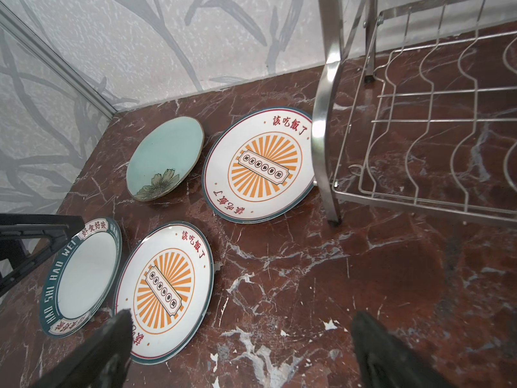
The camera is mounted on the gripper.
The plate seen at 164,288 is located twenty-seven centimetres from the end effector's fingertips.
